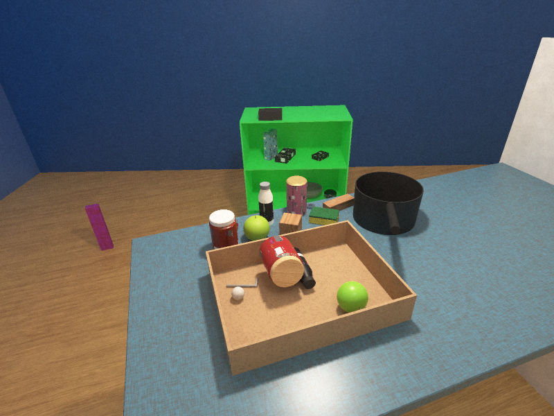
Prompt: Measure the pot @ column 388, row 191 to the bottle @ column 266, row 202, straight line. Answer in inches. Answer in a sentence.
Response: The actual distance between the pot @ column 388, row 191 and the bottle @ column 266, row 202 is close to 16.9 inches.

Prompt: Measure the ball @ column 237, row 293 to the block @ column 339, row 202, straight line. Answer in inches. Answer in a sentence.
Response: The actual distance between the ball @ column 237, row 293 and the block @ column 339, row 202 is close to 19.5 inches.

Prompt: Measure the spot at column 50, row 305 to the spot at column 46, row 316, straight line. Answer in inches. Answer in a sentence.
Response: The actual distance between the spot at column 50, row 305 and the spot at column 46, row 316 is close to 3.3 inches.

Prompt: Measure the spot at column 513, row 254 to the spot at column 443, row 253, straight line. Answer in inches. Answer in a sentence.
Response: The actual distance between the spot at column 513, row 254 and the spot at column 443, row 253 is close to 7.2 inches.

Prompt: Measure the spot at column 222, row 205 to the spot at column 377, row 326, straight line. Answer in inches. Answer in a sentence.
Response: The actual distance between the spot at column 222, row 205 and the spot at column 377, row 326 is close to 89.9 inches.

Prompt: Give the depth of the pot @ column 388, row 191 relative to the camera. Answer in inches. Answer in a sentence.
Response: Relative to the camera, the pot @ column 388, row 191 sits at a depth of 44.7 inches.

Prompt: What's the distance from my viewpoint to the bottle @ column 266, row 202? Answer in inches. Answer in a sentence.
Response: The range from the camera to the bottle @ column 266, row 202 is 40.2 inches.

